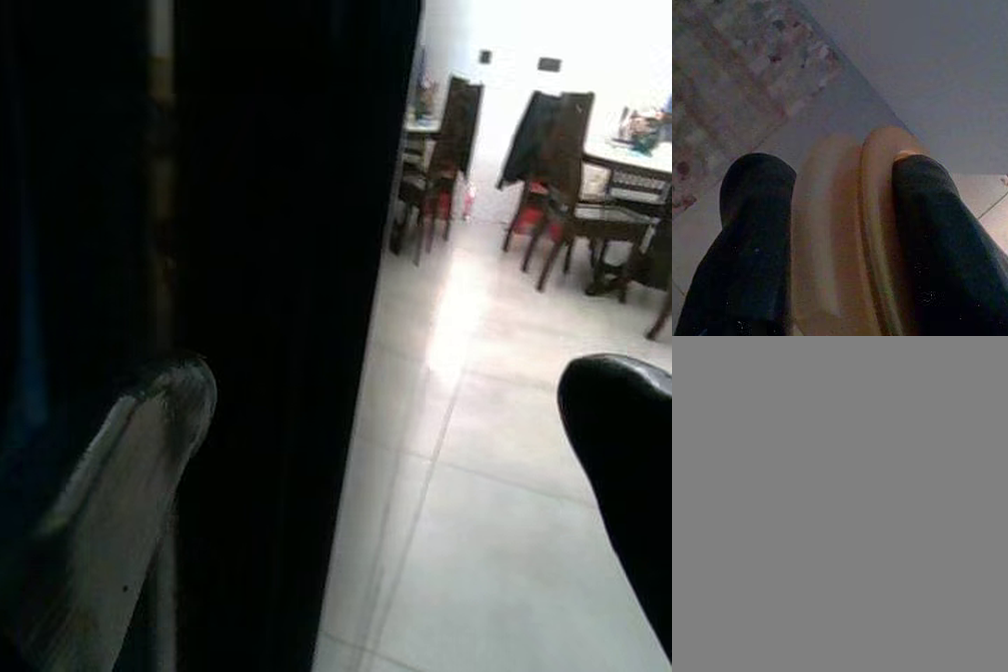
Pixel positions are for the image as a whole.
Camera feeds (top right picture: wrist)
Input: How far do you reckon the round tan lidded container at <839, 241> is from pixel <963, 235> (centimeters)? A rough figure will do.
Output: 2 cm
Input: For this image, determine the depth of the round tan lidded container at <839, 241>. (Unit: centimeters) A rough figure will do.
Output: 7 cm
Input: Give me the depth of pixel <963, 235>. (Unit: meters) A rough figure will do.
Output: 0.06 m
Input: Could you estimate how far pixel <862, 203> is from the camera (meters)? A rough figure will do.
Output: 0.07 m
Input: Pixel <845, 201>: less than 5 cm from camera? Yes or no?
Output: No
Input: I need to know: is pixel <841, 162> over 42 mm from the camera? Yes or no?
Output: Yes
